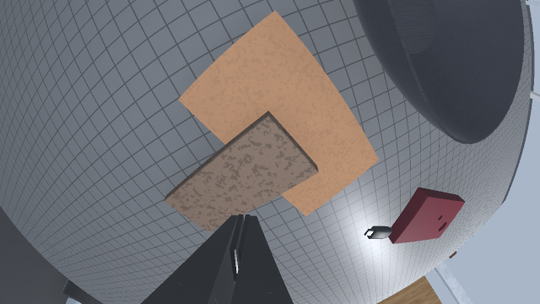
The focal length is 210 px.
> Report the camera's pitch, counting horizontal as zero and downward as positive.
63 deg
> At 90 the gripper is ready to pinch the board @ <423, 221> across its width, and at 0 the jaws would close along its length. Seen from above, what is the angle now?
17 deg
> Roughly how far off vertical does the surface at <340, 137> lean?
90 deg
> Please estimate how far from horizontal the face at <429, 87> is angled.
51 deg
